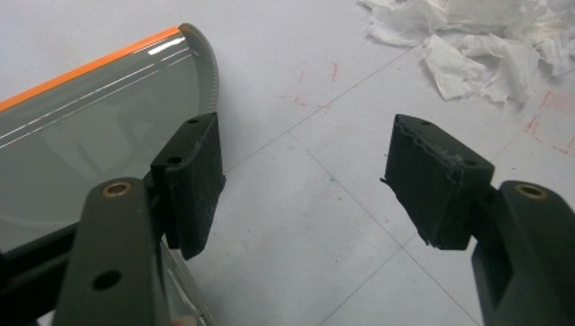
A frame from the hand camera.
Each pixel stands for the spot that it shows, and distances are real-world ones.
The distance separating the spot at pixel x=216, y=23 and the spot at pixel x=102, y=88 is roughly 10.1 cm.
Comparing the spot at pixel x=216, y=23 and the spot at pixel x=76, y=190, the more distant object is the spot at pixel x=216, y=23.
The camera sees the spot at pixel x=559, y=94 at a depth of 19.2 cm.
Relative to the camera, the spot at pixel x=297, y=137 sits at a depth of 18.2 cm.
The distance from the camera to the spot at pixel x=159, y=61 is 21.3 cm.
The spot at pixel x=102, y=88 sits 20.3 cm from the camera.
